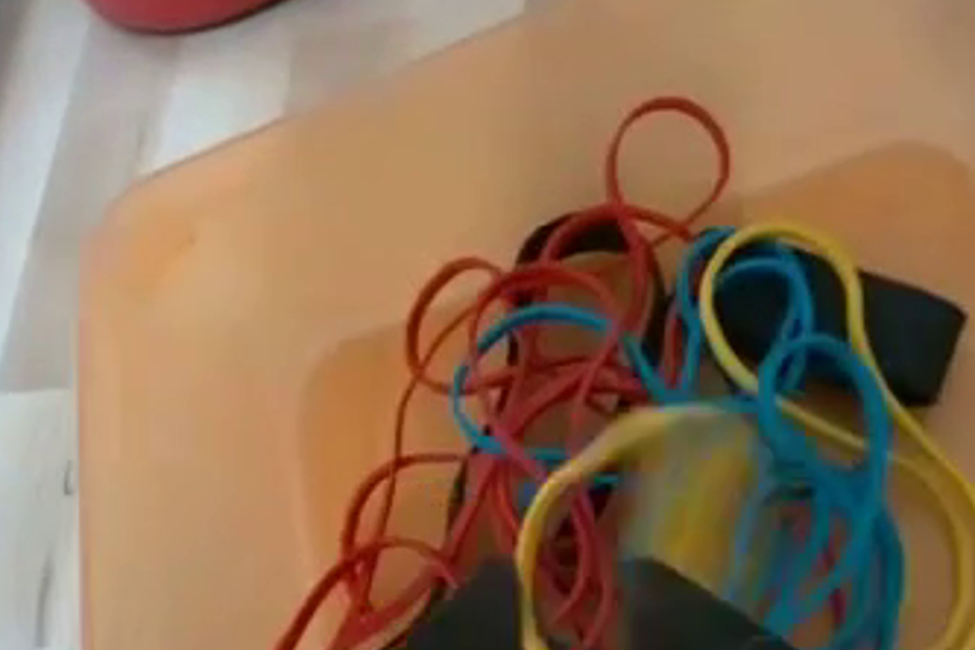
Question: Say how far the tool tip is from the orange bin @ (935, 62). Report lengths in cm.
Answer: The fingertips are 17.6 centimetres from the orange bin.

